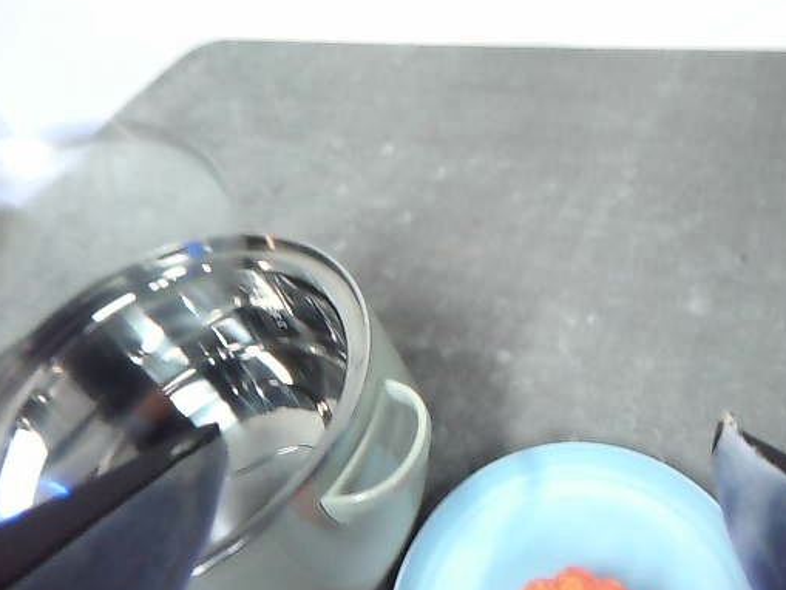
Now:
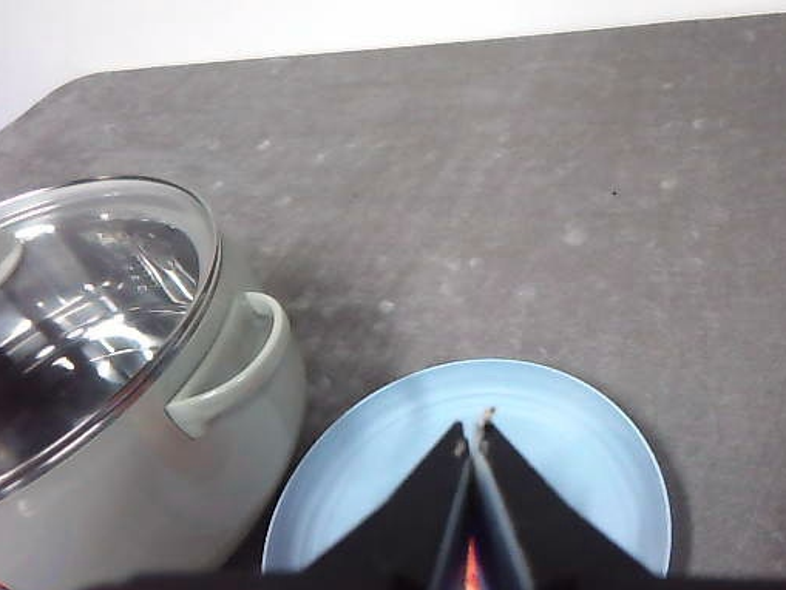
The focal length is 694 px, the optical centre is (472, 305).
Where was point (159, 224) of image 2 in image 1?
[307, 283]
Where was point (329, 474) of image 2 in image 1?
[447, 537]
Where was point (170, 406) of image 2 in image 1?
[325, 500]
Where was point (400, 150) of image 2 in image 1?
[522, 175]
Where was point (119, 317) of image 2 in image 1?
[259, 345]
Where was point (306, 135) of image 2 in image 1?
[428, 143]
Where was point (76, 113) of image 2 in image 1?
[204, 86]
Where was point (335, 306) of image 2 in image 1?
[454, 348]
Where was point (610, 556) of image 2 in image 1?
on the gripper
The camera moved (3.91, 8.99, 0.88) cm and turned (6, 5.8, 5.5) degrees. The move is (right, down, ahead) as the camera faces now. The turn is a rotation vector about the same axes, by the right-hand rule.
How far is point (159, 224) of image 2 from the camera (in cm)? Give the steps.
In image 1: (307, 283)
Lens distortion: small
With the camera's turn undone = (307, 283) rotated by (-6, -5.8, -5.5) degrees = (232, 376)
Shift in y = 376 − 224 = 152 px
Pixels from centre = 376 − 305 = 71 px
Depth = (focal length × move down − pixels from centre × move ahead) / shift = (694 × 8.99 − 71 × 0.88) / 152 = (6239.06 − 62.48) / 152 = 6176.58 / 152 = 40.6 cm
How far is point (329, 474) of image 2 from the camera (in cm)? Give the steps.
In image 1: (447, 537)
Lens distortion: small
With the camera's turn undone = (447, 537) rotated by (-6, -5.8, -5.5) degrees = (401, 628)
Shift in y = 628 − 474 = 154 px
Pixels from centre = 628 − 305 = 323 px
Depth = (focal length × move down − pixels from centre × move ahead) / shift = (694 × 8.99 − 323 × 0.88) / 154 = (6239.06 − 284.24) / 154 = 5954.82 / 154 = 38.7 cm
